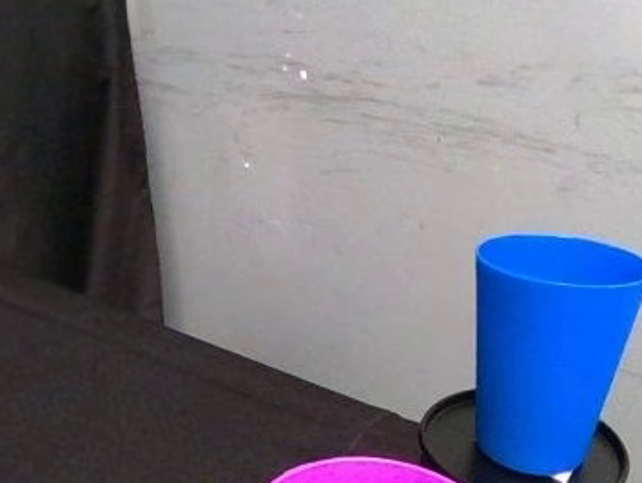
Can you estimate how long the blue cup at (559,298) is in centimetres?
Approximately 9.4 centimetres.
What's the camera depth reading for the blue cup at (559,298) in centimetres?
Approximately 24.1 centimetres.
Do you know how wide the blue cup at (559,298) is in centimetres?
Approximately 5.1 centimetres.
